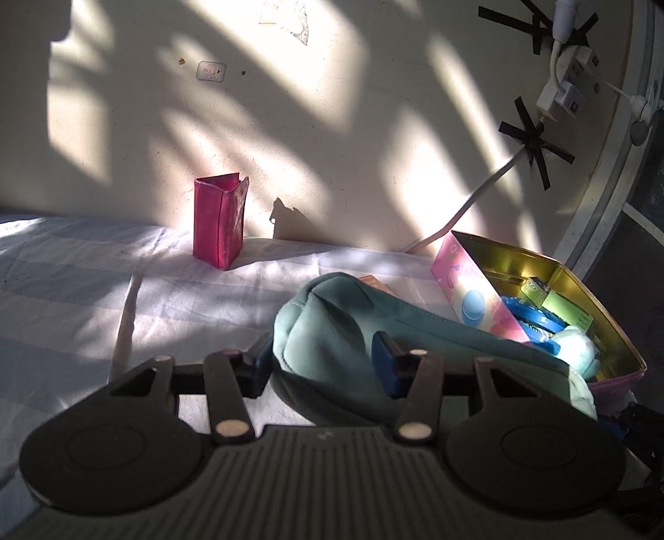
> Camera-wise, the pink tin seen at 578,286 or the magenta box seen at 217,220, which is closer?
magenta box
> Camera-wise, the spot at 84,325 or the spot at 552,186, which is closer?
spot at 84,325
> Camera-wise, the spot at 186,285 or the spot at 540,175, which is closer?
spot at 186,285
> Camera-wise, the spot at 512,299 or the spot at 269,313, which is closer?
spot at 269,313
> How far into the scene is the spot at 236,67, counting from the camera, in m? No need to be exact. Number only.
0.30
